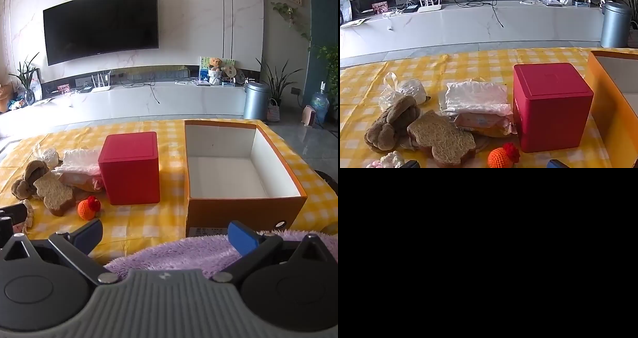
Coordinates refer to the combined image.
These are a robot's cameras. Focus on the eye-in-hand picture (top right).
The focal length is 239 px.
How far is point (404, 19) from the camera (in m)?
1.771
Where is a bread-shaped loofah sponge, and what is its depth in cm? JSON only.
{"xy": [442, 140], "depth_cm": 40.0}
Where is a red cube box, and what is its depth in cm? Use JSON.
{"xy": [549, 106], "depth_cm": 36.5}
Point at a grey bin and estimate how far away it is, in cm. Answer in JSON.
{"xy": [615, 23], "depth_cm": 166.1}
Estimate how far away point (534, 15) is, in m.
1.822
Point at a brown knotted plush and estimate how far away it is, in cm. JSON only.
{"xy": [391, 122], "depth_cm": 42.6}
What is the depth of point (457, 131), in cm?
41.5
